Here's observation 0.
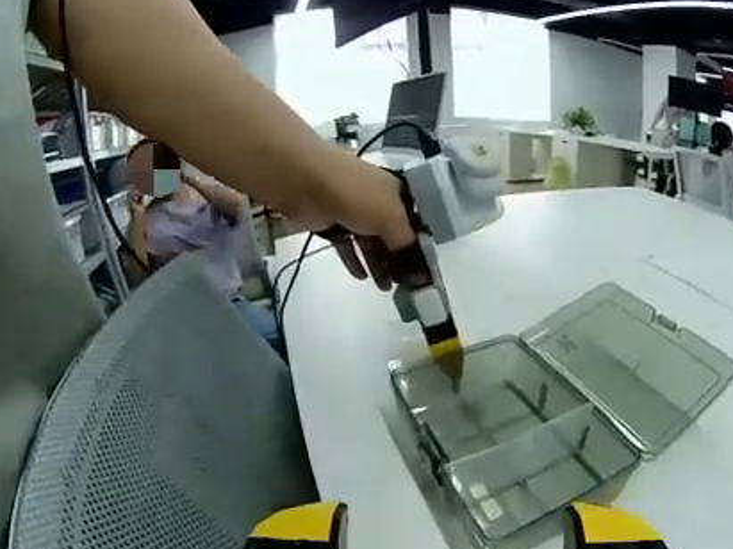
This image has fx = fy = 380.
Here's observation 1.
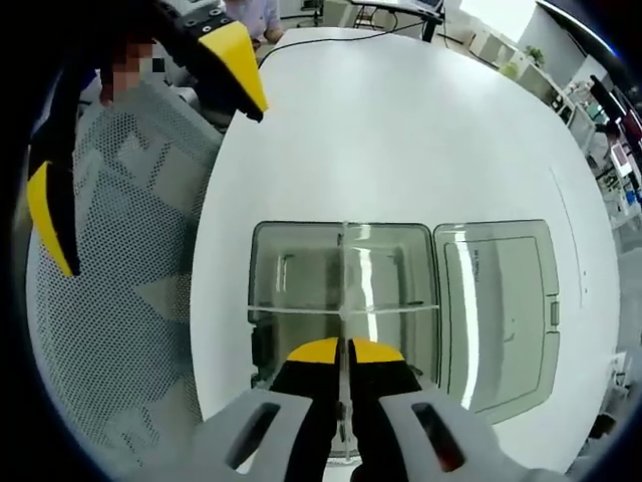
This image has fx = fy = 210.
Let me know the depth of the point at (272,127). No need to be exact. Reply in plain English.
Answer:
21 cm or so.
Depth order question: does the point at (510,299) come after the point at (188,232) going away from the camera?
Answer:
no
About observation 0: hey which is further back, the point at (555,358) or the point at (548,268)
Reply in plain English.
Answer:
The point at (548,268) is deeper.
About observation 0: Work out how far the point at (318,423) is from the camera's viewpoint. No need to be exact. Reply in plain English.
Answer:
Estimated at 31 cm.
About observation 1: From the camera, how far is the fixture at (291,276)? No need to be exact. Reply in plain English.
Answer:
Around 17 cm.
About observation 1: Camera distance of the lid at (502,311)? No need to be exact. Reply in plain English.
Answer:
12 cm.
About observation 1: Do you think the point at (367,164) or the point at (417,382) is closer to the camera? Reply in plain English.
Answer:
The point at (417,382) is closest.
